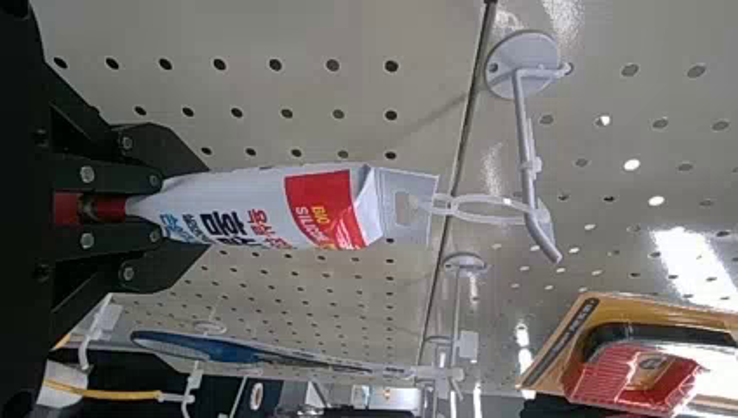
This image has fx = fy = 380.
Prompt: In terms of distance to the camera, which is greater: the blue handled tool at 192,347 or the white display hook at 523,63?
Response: The blue handled tool is further.

